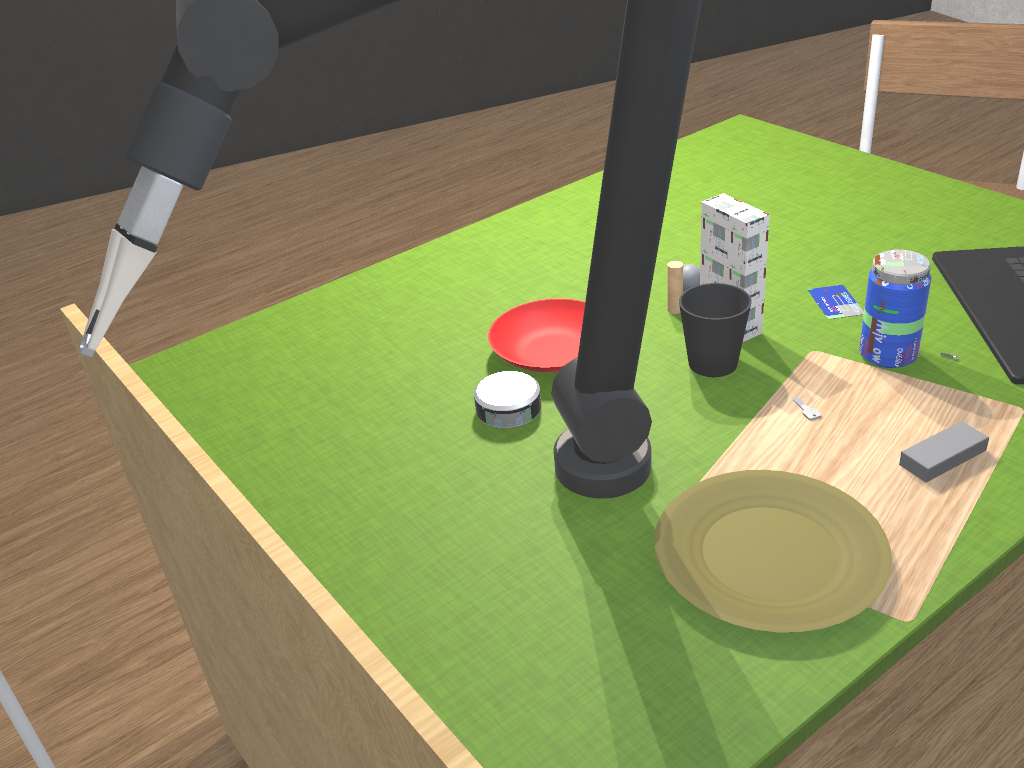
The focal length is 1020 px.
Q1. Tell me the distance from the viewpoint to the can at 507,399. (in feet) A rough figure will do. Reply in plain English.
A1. Roughly 4 feet.

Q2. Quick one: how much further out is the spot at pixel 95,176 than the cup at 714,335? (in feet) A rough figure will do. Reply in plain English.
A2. 9 feet more distance.

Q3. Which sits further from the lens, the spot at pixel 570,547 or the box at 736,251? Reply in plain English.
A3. the box at 736,251

